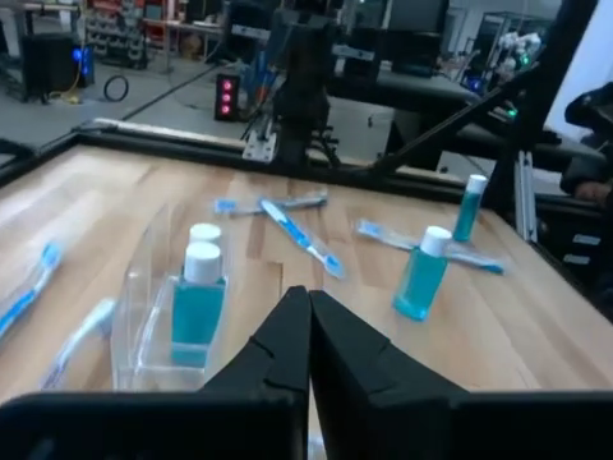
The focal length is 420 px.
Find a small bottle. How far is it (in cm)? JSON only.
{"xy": [425, 267], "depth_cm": 39.0}
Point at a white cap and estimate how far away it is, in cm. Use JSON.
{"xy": [437, 238], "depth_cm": 37.5}
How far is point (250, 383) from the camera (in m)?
0.061
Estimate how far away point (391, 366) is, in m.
0.066
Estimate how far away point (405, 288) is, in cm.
41.4
